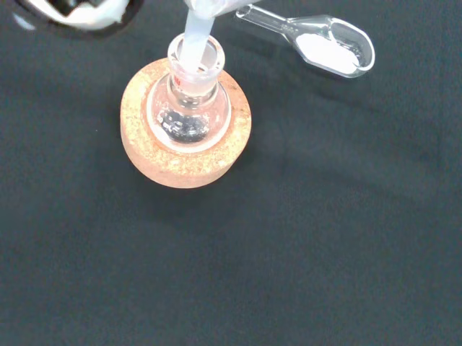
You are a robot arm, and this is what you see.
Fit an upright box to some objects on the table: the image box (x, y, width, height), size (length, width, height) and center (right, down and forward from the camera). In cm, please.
- glass weighing scoop: [235, 5, 140, 73]; [10.7, 3.2, 2.1]; [5.6, -10.0, 32.7] cm

